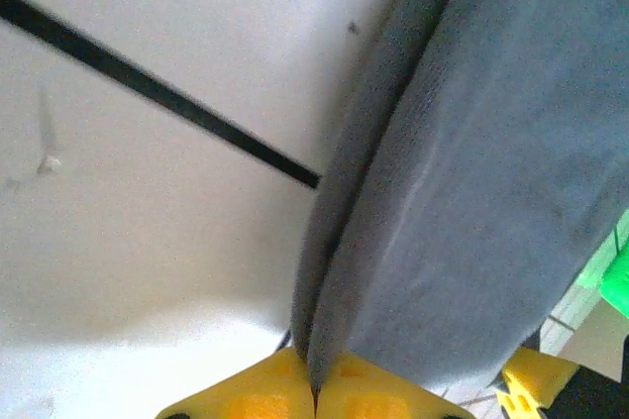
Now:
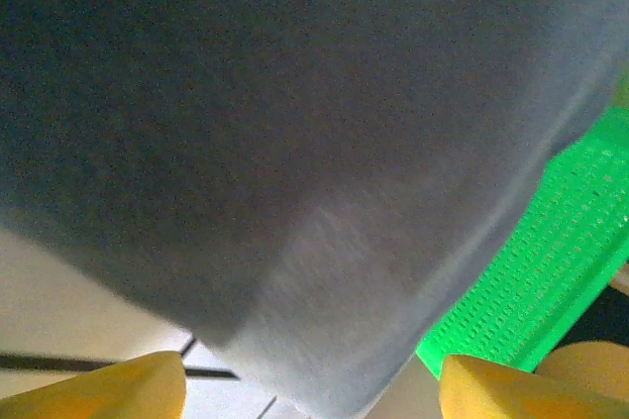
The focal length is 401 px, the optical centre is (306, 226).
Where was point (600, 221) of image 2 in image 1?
out of view
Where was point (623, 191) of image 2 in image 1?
out of view
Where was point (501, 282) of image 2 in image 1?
out of view
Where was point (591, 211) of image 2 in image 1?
out of view
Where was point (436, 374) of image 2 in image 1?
out of view
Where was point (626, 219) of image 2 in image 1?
out of view
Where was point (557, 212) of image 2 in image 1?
out of view
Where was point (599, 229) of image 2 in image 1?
out of view
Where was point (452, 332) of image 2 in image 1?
out of view
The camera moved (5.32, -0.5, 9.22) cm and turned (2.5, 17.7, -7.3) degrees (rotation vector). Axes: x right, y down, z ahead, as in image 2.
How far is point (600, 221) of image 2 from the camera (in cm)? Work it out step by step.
In image 1: out of view, so can't triangulate
Depth by eye ≈ 32.4 cm
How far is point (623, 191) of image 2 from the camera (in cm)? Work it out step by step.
In image 1: out of view, so can't triangulate
Depth by eye ≈ 31.6 cm
